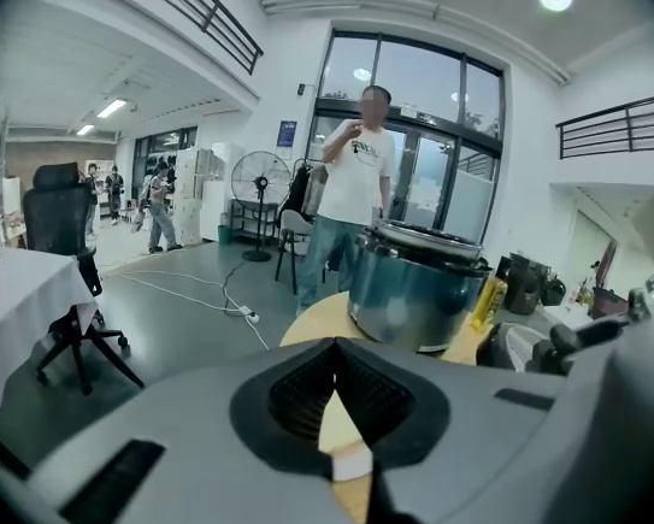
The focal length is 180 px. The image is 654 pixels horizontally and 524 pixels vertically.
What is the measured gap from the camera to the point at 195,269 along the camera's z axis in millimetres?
1843

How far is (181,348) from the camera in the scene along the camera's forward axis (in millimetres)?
911

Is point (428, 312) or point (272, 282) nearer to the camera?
point (428, 312)

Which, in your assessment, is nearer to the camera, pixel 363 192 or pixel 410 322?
pixel 410 322

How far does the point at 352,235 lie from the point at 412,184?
7.377 ft

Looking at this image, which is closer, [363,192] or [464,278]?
[464,278]

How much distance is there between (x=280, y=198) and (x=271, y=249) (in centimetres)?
88.5

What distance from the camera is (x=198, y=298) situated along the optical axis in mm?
1396

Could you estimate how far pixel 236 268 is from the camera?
2.091 m

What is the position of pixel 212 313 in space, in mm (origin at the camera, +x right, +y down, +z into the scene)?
(-890, 412, 1277)

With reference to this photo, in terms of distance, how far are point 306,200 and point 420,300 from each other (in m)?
2.549

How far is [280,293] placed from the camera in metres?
1.766

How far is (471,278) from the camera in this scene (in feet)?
0.716

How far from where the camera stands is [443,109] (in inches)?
86.97

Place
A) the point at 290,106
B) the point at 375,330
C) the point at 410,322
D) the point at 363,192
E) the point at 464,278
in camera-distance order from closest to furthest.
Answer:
the point at 464,278 → the point at 410,322 → the point at 375,330 → the point at 363,192 → the point at 290,106

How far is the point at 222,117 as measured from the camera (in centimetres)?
259.2

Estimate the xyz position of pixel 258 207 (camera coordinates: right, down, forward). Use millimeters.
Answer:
(-1069, -832, 2656)

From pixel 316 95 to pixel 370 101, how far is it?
2.403 m

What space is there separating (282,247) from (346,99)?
2801mm

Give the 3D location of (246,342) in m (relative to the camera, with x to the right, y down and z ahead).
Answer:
(-0.538, 0.543, 1.120)

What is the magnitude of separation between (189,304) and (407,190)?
3307 millimetres

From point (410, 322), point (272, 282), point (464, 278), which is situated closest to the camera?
point (464, 278)

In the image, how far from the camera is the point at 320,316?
1.289 ft
